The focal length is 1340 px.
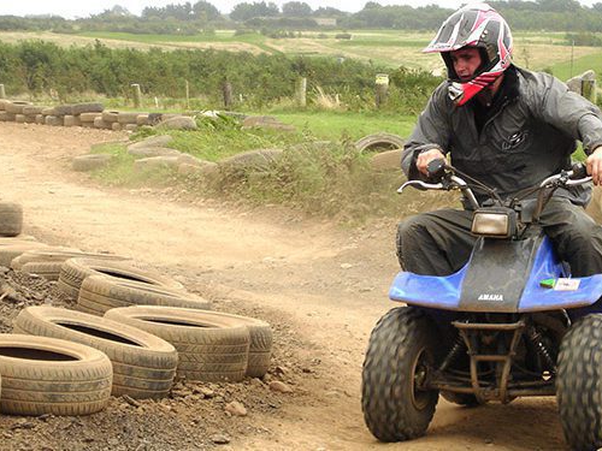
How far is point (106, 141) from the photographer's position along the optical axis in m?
26.6

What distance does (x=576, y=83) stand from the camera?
19.3m

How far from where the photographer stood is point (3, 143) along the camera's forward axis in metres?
26.4

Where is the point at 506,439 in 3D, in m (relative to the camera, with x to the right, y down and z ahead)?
(1.09, 1.14, 7.08)

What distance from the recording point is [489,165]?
720 cm

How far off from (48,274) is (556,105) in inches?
178

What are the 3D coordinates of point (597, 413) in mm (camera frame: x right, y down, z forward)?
(1389, 879, 6239)

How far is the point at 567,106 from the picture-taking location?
692cm

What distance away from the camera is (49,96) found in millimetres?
46844

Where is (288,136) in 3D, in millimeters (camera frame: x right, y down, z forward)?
(-211, -1490, 22382)

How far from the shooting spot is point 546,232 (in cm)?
679

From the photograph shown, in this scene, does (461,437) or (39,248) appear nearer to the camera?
(461,437)

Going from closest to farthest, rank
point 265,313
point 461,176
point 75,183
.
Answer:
point 461,176 → point 265,313 → point 75,183

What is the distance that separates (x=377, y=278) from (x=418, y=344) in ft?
22.3

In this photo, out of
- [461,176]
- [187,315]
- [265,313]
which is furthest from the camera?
[265,313]

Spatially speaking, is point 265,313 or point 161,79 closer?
point 265,313

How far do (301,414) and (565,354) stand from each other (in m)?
2.10

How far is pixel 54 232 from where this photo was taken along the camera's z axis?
15386 millimetres

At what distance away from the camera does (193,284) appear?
39.7ft

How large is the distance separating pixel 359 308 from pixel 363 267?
196 cm

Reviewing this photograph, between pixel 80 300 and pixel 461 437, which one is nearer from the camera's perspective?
pixel 461 437

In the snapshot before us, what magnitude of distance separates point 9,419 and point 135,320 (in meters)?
1.63

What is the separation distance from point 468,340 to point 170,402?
1.76 meters
